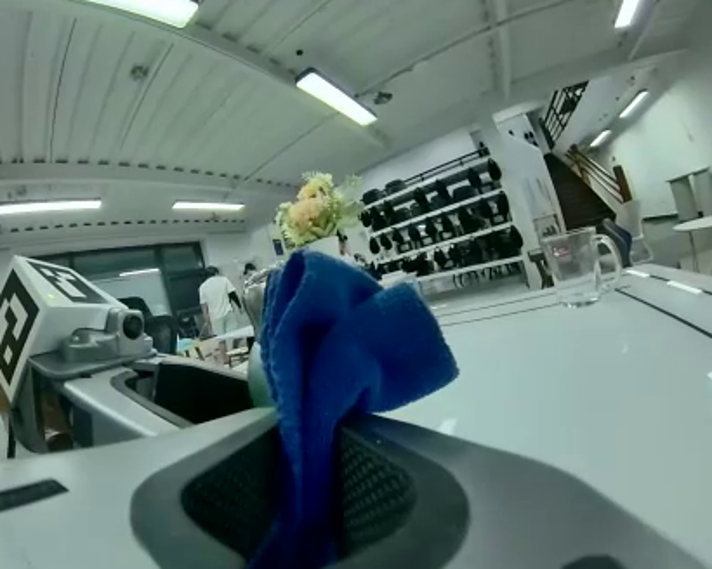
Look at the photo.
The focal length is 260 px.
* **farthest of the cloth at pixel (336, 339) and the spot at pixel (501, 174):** spot at pixel (501, 174)
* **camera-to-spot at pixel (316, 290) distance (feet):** 0.3
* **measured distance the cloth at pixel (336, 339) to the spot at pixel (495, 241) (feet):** 11.5
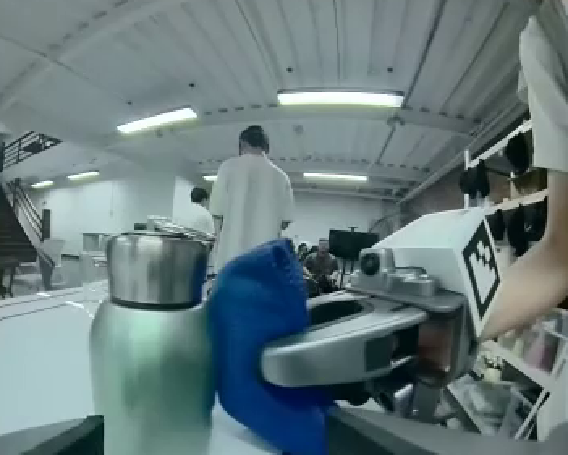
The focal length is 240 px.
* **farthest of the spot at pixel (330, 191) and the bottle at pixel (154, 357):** spot at pixel (330, 191)
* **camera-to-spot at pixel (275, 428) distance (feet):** 0.4
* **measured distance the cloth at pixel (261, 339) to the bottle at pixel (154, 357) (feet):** 0.2
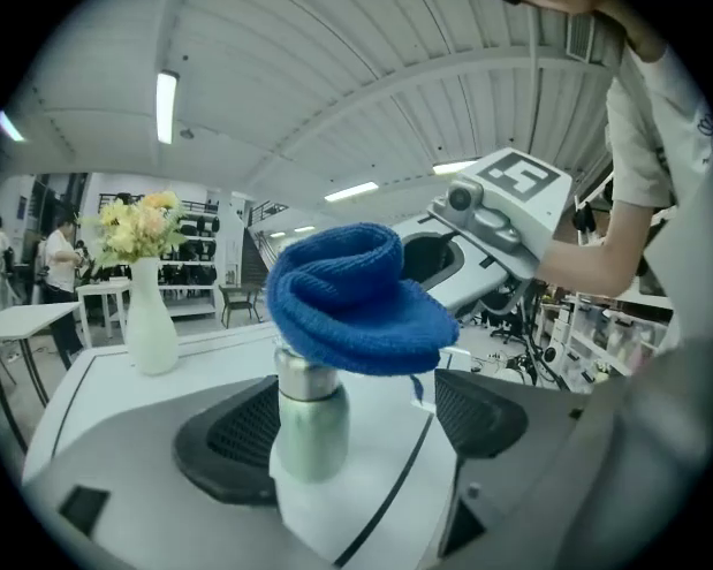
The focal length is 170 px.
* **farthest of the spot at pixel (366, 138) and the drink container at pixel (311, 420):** spot at pixel (366, 138)
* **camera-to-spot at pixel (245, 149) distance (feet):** 6.7
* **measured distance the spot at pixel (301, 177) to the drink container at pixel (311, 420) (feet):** 12.5
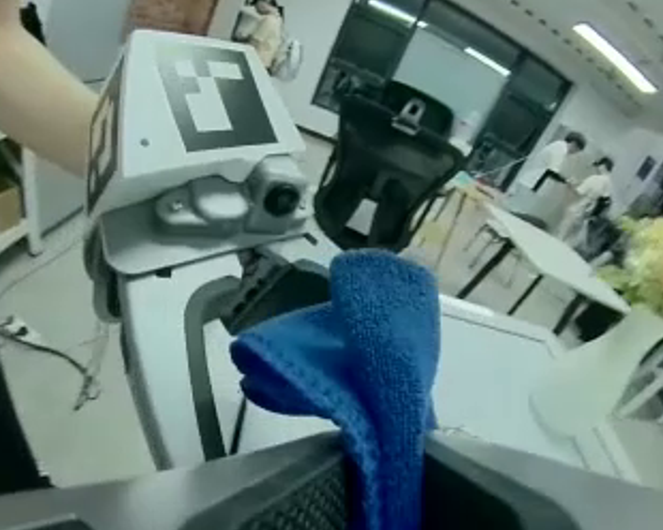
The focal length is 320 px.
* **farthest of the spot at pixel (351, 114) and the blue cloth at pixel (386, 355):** spot at pixel (351, 114)
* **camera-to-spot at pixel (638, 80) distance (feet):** 7.0
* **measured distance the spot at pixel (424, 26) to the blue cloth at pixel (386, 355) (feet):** 16.6
